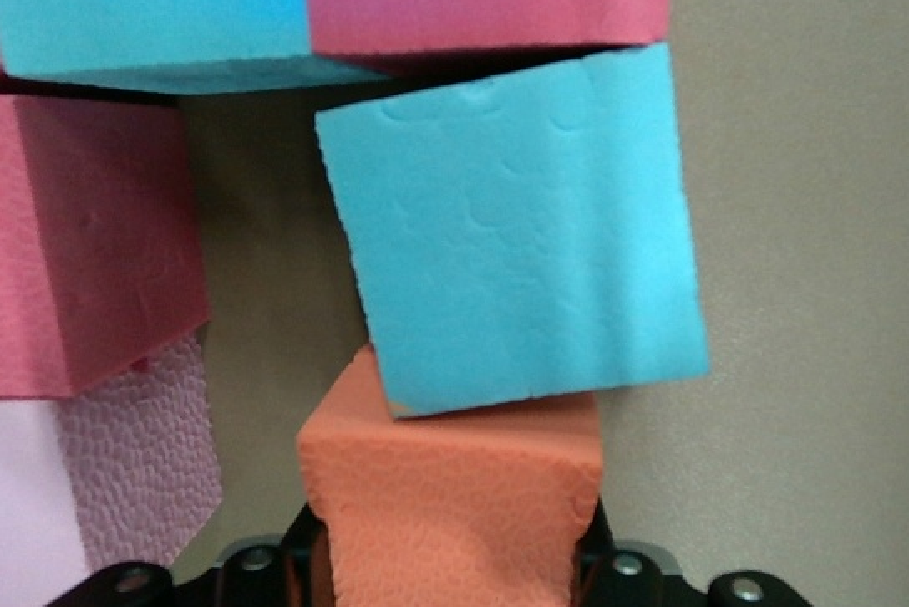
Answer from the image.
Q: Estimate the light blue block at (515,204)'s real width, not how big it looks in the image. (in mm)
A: Around 59 mm, I'd say.
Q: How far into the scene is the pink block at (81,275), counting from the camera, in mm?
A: About 133 mm.
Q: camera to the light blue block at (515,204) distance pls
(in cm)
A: Looks like 11.2 cm.
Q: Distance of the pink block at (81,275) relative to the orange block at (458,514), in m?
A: It's about 0.092 m.
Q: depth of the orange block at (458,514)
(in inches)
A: Estimated at 5.1 in.
